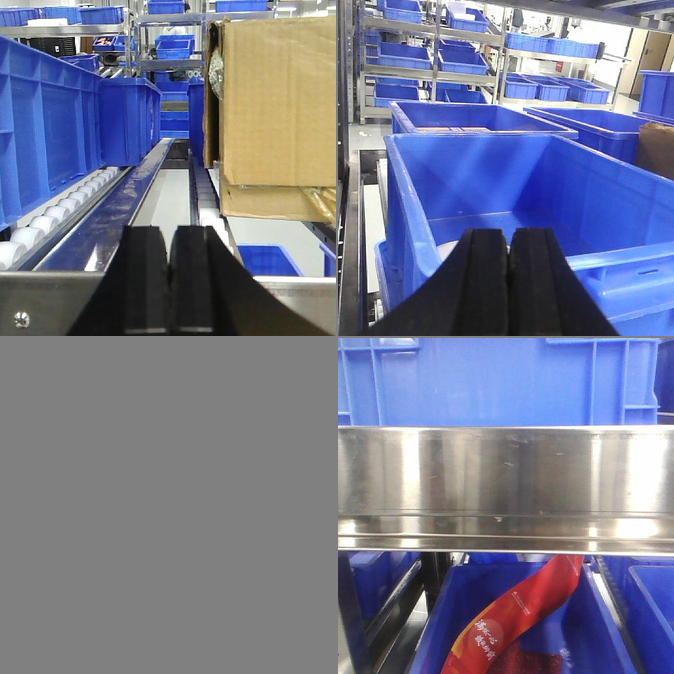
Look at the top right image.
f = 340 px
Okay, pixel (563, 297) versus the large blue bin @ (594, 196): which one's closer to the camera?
pixel (563, 297)
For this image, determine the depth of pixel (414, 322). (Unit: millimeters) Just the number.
70
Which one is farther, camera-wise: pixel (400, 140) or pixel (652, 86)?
pixel (652, 86)
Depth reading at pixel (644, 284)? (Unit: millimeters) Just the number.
257
